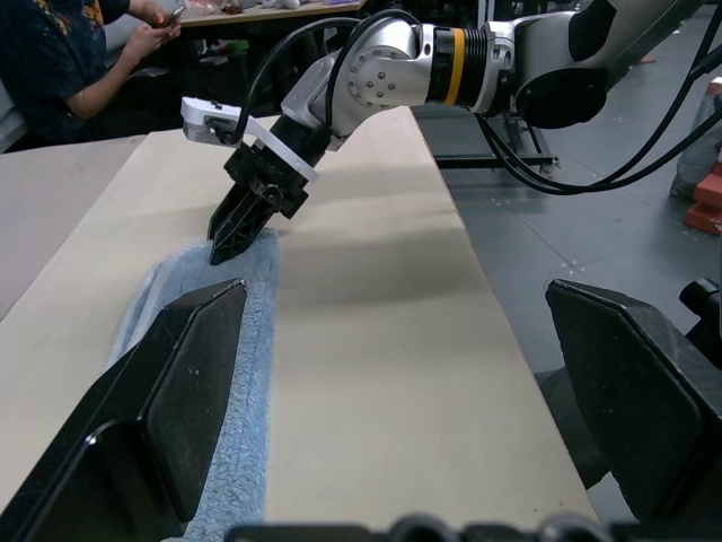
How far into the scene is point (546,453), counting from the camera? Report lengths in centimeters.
~22.0 centimeters
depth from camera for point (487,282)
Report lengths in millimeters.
~322 millimeters
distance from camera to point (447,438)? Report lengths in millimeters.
~231 millimeters
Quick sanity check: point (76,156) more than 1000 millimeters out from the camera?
No
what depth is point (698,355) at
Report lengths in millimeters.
~66 millimeters
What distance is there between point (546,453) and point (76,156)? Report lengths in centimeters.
~70.3 centimeters
